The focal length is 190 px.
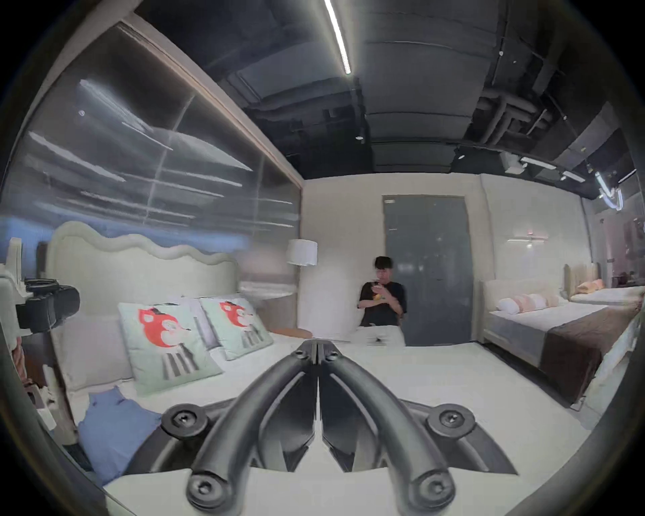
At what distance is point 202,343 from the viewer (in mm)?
735

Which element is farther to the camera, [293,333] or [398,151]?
[398,151]

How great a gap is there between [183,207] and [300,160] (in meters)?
2.95

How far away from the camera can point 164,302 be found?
89.9 cm

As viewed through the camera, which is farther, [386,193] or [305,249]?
[386,193]

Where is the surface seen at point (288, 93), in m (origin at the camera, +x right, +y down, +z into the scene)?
(-0.482, -2.343, 2.014)

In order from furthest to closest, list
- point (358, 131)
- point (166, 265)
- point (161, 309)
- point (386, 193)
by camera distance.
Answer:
1. point (386, 193)
2. point (358, 131)
3. point (166, 265)
4. point (161, 309)

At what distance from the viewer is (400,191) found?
2.87 meters

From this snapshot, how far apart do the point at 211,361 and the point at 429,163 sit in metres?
3.56

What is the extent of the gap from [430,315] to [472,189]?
2249mm

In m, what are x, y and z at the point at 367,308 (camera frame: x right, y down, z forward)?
(0.442, 0.486, 1.825)

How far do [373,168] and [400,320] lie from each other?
8.172ft

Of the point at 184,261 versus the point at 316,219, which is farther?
the point at 316,219

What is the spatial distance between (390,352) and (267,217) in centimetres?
203.2

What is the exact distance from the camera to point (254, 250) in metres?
2.06

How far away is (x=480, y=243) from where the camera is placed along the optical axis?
93.43 inches

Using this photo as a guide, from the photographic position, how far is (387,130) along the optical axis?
78.40 inches

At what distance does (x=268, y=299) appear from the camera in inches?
90.68

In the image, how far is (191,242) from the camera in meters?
1.24

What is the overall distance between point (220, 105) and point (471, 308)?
419.3cm

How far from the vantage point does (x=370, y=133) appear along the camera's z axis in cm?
209.6

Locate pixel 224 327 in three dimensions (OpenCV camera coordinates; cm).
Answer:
(-57.2, 39.6, 98.0)

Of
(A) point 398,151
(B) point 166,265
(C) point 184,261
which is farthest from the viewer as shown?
(A) point 398,151
